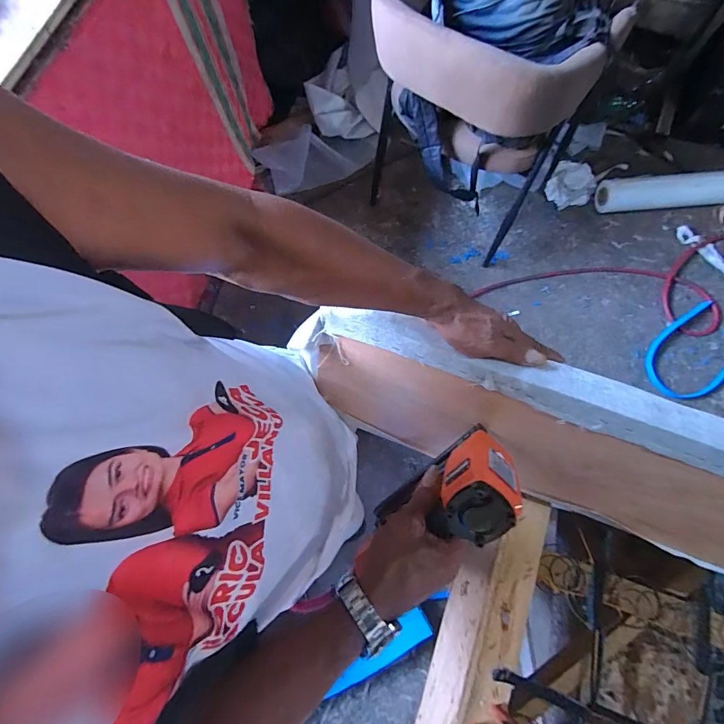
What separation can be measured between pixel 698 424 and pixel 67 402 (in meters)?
0.526

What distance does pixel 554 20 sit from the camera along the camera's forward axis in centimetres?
86.3

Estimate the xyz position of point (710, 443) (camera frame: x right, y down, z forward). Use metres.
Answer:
(0.351, 0.081, 0.390)

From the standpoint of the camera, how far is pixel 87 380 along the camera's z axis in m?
0.184

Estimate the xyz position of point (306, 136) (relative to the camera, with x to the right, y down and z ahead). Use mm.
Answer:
(-195, -811, 1419)

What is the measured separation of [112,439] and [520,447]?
44.1cm

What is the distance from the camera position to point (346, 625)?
1.153 ft

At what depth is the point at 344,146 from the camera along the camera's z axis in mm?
1447

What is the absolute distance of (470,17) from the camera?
0.898 m

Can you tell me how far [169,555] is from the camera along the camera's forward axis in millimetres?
239

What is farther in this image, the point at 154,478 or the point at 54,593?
the point at 154,478

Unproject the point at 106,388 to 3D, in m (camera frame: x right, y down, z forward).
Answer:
(-0.117, 0.012, 0.191)

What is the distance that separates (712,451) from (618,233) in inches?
47.73

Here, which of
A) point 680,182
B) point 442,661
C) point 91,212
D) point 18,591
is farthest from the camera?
point 680,182

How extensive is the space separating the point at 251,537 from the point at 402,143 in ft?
4.969

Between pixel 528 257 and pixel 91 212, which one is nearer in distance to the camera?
pixel 91 212

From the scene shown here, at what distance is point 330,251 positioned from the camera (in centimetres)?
35.1

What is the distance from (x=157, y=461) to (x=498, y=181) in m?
1.483

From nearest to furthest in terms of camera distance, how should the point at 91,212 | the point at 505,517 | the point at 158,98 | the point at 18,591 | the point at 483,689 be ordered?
1. the point at 18,591
2. the point at 91,212
3. the point at 505,517
4. the point at 483,689
5. the point at 158,98

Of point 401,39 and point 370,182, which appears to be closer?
point 401,39

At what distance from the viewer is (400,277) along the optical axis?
383 mm

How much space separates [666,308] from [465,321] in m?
1.241

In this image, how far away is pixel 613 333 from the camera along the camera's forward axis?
1.274 meters
